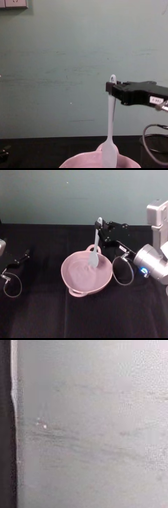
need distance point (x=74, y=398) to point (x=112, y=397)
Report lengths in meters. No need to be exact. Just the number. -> 0.10
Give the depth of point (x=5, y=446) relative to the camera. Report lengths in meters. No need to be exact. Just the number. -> 0.91
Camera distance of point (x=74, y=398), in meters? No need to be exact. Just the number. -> 0.84
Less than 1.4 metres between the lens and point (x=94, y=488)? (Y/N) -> Y
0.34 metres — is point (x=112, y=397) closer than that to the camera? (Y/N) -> N
